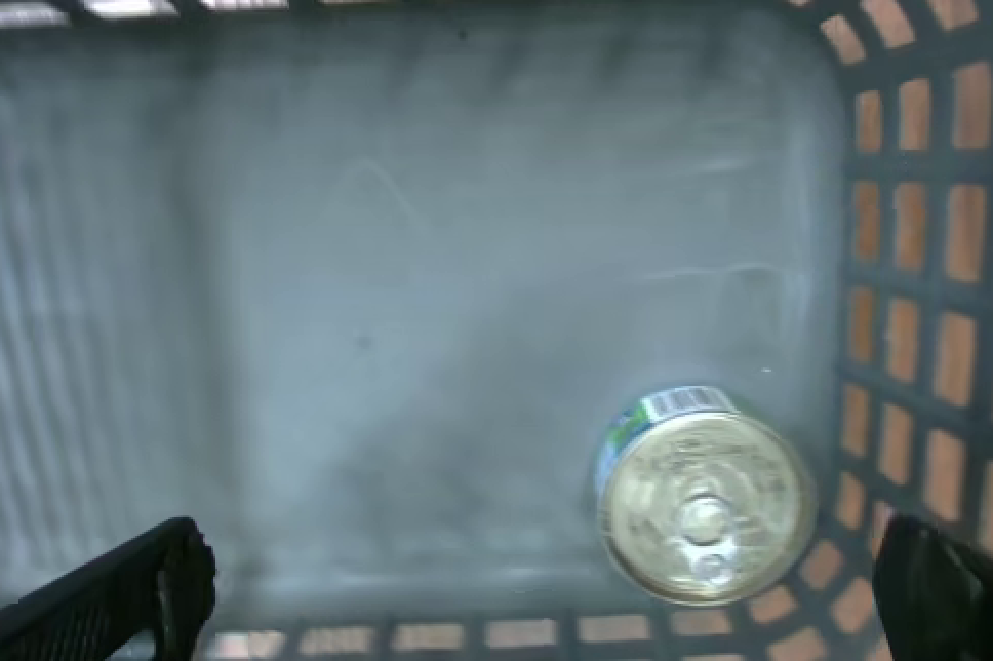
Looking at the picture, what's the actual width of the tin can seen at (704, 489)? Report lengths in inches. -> That'd be about 3.2 in.
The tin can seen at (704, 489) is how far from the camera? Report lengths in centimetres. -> That's 23.7 cm.
